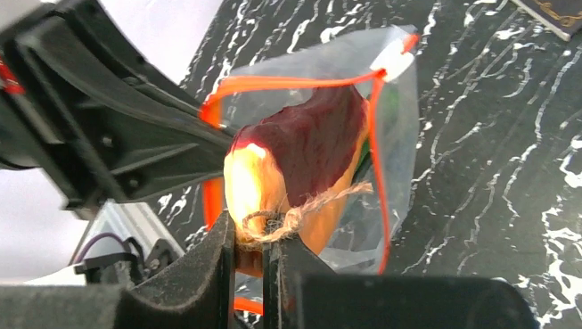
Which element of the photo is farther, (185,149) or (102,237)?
(102,237)

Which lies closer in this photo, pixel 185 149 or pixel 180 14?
pixel 185 149

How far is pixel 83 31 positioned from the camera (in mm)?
178

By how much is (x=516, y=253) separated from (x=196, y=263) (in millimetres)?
320

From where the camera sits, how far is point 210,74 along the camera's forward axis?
631 mm

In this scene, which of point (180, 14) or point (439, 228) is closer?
point (439, 228)

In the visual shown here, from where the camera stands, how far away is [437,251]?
362mm

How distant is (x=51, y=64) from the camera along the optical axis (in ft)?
0.524

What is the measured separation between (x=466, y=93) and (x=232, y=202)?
0.328 metres

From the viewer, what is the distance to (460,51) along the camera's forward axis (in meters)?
0.397

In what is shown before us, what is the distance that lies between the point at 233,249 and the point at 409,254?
1.001 feet

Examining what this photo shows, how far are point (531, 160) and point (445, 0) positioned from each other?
0.196 metres

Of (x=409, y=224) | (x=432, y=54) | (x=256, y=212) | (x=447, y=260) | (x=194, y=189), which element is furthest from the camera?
(x=194, y=189)

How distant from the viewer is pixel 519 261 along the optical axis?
322mm

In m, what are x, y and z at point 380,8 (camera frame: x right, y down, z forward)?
(0.106, -0.186, 0.469)

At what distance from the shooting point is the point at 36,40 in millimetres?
155

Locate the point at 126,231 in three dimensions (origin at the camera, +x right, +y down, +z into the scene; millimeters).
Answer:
(-285, 115, 652)

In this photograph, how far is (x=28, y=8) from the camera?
174mm

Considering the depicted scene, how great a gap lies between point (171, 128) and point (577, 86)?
33.4 cm

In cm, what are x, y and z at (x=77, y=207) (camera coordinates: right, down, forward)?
(-11.2, 2.2, 19.7)

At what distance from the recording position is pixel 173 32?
672 millimetres

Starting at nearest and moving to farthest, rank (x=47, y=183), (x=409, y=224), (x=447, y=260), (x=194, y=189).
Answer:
(x=447, y=260) < (x=409, y=224) < (x=194, y=189) < (x=47, y=183)

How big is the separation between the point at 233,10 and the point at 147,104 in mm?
504
